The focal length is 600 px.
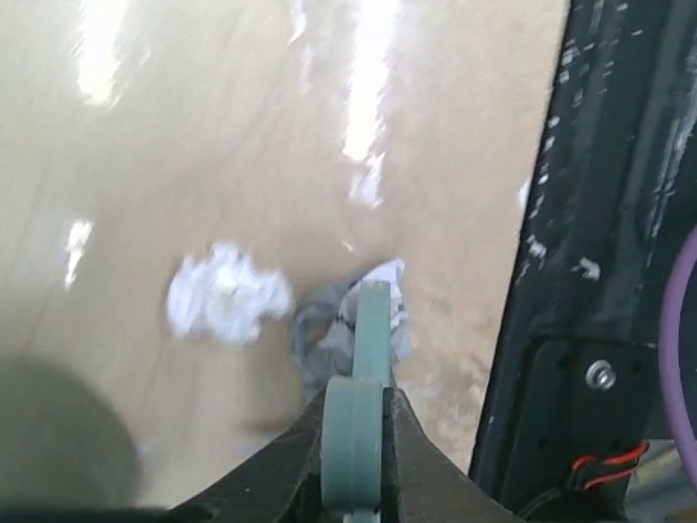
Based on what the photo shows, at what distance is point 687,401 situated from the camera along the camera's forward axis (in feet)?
0.93

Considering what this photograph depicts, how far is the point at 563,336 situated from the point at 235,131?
0.542ft

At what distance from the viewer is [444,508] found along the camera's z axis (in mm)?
75

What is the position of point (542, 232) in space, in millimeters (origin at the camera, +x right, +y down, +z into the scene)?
(84, -12, 252)

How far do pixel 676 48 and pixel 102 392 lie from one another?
27.1cm

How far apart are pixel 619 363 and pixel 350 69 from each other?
179mm

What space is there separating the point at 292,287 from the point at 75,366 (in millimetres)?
85

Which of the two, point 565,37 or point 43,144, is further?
point 565,37

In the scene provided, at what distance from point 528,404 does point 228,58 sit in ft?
0.62

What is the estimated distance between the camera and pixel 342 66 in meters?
0.23

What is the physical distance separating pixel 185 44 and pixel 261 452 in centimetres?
16.1

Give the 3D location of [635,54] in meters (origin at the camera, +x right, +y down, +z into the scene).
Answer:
(0.120, -0.087, 0.244)

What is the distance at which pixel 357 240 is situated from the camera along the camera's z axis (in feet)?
0.78

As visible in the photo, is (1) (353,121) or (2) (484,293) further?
(2) (484,293)

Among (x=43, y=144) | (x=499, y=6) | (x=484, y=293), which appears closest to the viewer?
(x=43, y=144)

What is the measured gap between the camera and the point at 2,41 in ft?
0.67

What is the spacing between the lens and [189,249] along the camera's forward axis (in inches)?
8.92

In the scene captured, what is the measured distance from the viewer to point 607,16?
0.24 metres

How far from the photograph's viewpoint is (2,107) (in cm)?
20.6

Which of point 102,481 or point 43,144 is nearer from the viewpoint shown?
point 43,144

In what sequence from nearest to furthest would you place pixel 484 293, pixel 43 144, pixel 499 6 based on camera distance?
pixel 43 144, pixel 499 6, pixel 484 293

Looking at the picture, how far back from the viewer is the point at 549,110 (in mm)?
244

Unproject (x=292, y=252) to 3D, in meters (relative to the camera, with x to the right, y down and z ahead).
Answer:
(-0.022, -0.003, 0.235)
